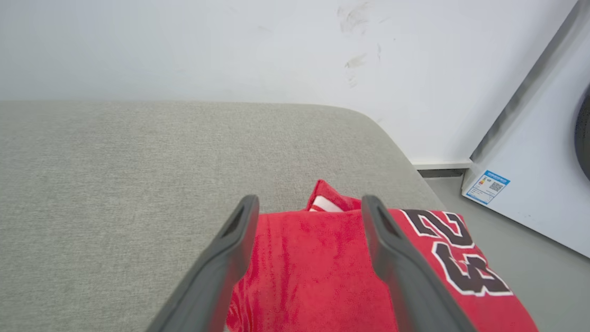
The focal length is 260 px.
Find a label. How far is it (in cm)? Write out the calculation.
Position in the image: (488, 187)
Edge pixels: (473, 200), (499, 175)
Apparent span = sqrt((499 - 473)^2 + (200 - 175)^2) = 36 px
Physical span ≈ 10.7 cm
Distance = focal length * physical span / apparent span = 260 * 10.7 / 36 = 77.3 cm
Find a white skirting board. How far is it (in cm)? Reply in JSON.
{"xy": [439, 164], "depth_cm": 83.0}
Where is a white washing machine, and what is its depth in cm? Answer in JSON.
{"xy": [541, 175], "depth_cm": 66.6}
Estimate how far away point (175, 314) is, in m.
0.063
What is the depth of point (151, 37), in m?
0.463
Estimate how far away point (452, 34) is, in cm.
56.2
